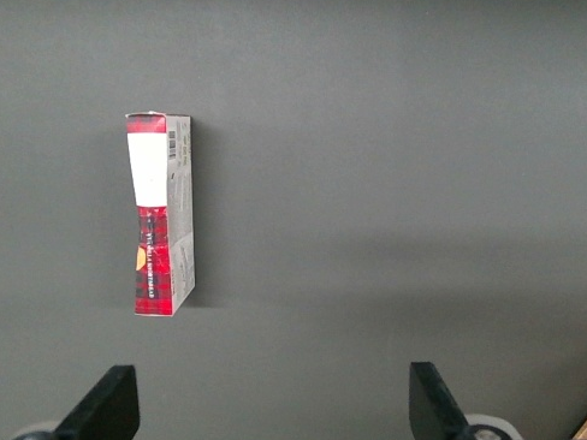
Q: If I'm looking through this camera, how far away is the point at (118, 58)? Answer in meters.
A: 0.516 meters.
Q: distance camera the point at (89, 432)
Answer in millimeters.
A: 110 millimeters.
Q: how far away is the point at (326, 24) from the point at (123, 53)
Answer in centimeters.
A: 22.5 centimeters.
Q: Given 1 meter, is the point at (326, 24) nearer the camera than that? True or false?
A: True.
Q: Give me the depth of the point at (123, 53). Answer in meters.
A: 0.515 meters.
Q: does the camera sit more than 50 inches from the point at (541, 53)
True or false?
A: False.
